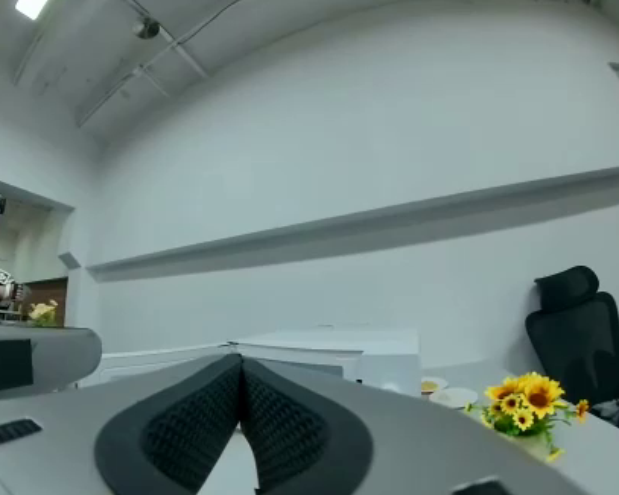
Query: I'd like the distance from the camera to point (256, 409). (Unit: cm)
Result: Looks like 8.6 cm.
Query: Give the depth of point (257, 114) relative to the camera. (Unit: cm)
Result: 135.3 cm.
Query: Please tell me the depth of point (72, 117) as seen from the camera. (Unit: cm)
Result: Looks like 153.2 cm.
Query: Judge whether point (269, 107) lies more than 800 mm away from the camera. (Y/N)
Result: Y
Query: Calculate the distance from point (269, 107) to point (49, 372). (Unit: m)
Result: About 1.624 m.
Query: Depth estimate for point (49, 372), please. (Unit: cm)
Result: It's about 4.4 cm away.
